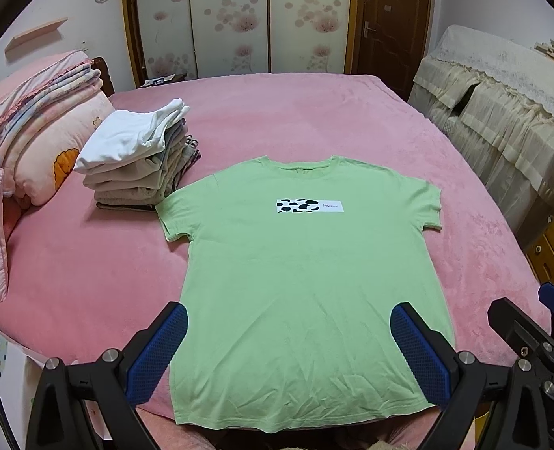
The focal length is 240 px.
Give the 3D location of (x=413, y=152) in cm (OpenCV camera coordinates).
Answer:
(42.1, -22.9, 64.5)

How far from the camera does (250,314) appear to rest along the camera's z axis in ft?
1.132

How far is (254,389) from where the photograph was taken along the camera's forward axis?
27.3 cm

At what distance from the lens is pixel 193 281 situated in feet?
1.265

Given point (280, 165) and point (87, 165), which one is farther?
point (280, 165)

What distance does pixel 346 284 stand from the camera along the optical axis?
374mm

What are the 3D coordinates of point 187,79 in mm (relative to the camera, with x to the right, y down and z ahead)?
(-890, -1435, 1955)

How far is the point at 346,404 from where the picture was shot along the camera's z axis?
26.3cm

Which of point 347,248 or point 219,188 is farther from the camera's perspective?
point 219,188

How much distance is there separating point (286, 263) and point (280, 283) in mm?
40

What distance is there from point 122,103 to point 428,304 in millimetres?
1849

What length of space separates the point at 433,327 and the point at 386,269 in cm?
13.3

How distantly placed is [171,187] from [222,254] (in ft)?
0.832

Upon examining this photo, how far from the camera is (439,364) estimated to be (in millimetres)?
60

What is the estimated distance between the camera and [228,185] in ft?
1.802

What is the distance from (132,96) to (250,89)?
93.7cm

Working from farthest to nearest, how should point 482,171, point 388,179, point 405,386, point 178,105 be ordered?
point 482,171, point 388,179, point 178,105, point 405,386

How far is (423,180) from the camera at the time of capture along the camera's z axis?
536 mm

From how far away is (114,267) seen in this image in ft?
1.345

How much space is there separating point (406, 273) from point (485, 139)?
1151 mm

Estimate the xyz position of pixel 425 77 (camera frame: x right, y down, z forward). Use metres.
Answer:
(1.154, -1.191, 1.394)

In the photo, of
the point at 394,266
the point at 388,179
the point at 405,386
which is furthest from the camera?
the point at 388,179

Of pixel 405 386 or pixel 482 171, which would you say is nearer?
pixel 405 386
